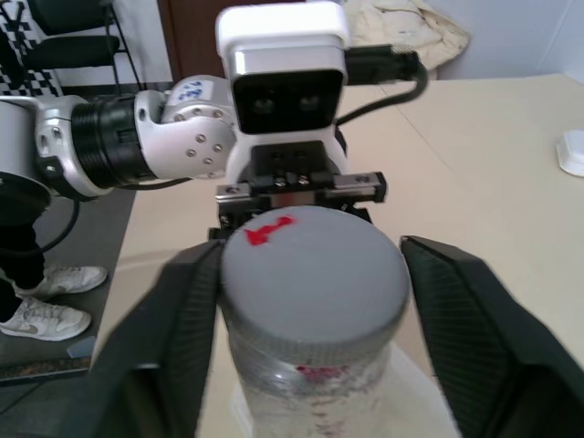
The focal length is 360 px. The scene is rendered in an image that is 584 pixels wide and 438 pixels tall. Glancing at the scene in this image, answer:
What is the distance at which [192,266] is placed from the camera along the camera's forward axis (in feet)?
0.270

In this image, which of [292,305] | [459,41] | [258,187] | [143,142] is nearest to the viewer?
[292,305]

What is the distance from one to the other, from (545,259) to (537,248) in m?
0.015

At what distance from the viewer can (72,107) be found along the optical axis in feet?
0.735

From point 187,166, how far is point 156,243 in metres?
0.159

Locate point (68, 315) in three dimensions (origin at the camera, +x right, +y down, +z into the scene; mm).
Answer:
(-646, 296, 1066)

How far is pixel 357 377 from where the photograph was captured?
3.50 inches

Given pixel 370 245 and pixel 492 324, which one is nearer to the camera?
pixel 492 324

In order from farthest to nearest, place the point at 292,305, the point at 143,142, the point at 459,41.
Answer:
the point at 459,41
the point at 143,142
the point at 292,305

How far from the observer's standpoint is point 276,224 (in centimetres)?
10.6

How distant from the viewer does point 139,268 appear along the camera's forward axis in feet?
1.113

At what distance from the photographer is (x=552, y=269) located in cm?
35.7

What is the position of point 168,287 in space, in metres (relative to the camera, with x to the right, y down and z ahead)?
(-0.024, 0.015, 0.075)

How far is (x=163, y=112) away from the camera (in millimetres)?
226

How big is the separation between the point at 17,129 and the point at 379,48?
21.5 cm

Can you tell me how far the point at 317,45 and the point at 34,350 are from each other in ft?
4.141

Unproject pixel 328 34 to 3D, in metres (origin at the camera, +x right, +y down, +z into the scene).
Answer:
(0.015, -0.064, 0.128)

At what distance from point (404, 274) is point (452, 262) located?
0.015 meters

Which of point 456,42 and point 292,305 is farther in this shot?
point 456,42

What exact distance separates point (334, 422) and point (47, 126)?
0.224 meters

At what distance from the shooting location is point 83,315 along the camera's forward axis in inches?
43.00

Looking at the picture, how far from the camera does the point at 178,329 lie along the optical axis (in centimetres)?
6.6
